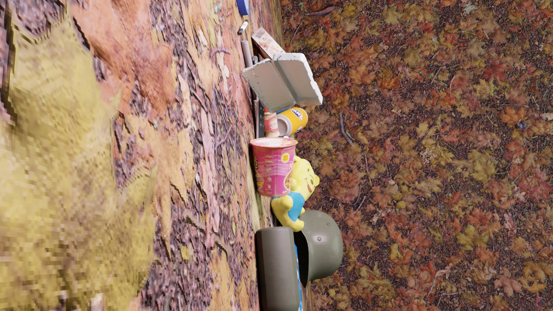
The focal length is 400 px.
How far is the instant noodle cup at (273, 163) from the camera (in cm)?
81.4
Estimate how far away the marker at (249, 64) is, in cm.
89.4
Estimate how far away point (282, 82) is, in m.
0.835
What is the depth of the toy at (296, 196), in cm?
108.8
